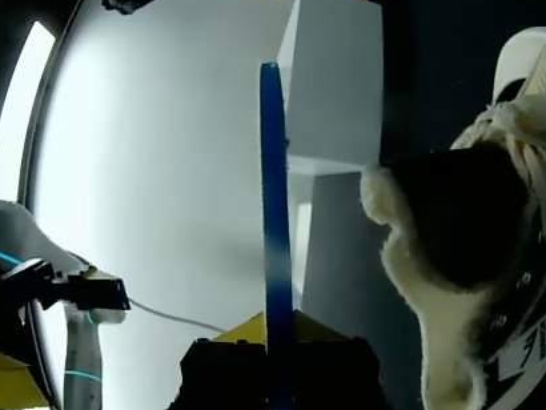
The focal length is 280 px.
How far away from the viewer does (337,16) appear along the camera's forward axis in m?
0.355

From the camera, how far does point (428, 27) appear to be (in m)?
0.248

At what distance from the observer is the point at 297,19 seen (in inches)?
13.73

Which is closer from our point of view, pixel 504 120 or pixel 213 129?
pixel 504 120

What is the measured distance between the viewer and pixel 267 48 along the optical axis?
5.221 ft

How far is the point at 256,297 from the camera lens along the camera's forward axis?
1.558 m

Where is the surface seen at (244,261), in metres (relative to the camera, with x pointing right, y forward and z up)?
(-0.162, 1.553, -0.316)

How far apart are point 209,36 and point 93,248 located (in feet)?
4.971

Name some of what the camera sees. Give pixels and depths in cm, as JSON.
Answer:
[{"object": "insole", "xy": [274, 232], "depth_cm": 8.5}, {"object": "fleece-lined shoe", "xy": [521, 232], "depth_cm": 7.0}]

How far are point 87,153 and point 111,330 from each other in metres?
1.128

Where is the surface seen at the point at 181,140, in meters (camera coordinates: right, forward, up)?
(-0.524, 1.529, 0.372)

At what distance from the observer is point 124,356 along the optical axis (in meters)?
1.456

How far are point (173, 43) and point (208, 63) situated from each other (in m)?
0.306

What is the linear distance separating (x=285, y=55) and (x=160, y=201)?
3.815 feet

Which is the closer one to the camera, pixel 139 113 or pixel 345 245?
pixel 345 245

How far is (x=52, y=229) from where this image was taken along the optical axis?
1.439 meters

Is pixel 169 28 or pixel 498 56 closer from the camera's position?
pixel 498 56

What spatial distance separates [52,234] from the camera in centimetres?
144.0
